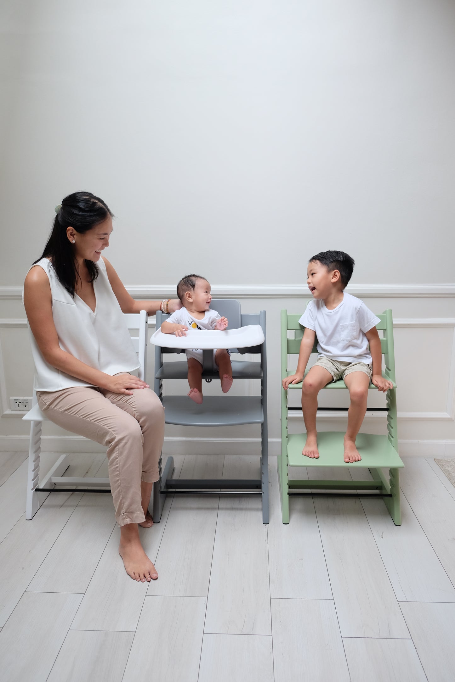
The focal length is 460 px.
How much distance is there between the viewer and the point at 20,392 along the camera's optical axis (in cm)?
256

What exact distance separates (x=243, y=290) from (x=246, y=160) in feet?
2.05

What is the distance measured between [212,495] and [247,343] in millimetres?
866

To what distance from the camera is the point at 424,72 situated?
7.02 ft

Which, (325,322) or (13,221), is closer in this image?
(325,322)

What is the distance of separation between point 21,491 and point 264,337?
1409 mm

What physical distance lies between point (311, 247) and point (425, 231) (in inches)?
22.2

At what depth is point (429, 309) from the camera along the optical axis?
2379 mm

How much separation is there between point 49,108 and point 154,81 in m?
0.53

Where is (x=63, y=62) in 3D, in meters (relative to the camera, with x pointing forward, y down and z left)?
(2.20, -1.32, 0.78)

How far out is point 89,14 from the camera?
2.15 metres

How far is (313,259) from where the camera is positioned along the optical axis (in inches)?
77.7

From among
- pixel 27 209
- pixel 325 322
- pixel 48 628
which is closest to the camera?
pixel 48 628

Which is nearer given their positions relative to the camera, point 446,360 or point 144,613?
point 144,613

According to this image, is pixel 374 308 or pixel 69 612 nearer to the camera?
pixel 69 612

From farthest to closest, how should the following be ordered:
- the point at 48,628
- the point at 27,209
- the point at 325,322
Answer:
the point at 27,209 > the point at 325,322 > the point at 48,628

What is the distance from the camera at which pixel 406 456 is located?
8.25 ft

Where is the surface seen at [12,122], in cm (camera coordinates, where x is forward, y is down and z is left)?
(226, -107, 105)

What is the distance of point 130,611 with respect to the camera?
1477mm

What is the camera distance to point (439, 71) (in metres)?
2.14

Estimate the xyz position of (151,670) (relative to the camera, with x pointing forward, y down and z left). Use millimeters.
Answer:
(1272, 907, 210)

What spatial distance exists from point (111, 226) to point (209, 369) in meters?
0.70

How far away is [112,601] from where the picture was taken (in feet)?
4.99
